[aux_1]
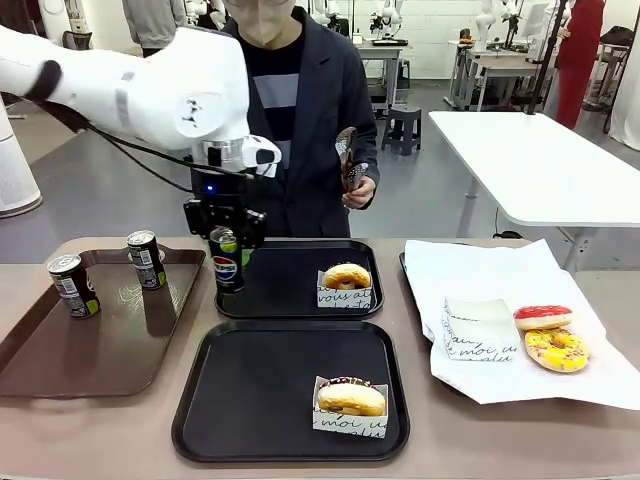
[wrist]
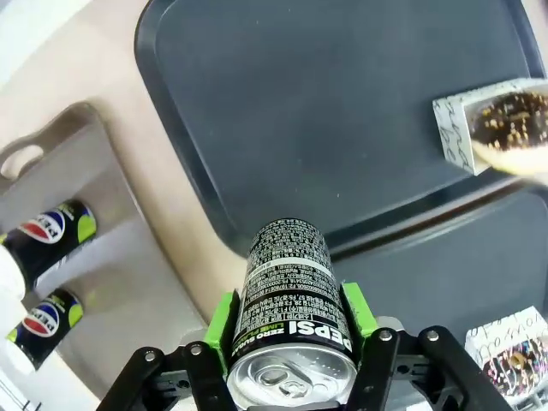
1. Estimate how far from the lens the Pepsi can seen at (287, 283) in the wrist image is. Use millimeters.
132 millimetres
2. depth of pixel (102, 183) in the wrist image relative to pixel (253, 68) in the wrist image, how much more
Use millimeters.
45 millimetres
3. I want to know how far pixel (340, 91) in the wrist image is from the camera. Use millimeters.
226 millimetres
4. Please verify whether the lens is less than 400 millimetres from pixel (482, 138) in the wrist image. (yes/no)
yes
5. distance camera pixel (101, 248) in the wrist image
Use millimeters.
296 millimetres
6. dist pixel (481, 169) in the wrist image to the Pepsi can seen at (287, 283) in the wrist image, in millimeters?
163 millimetres
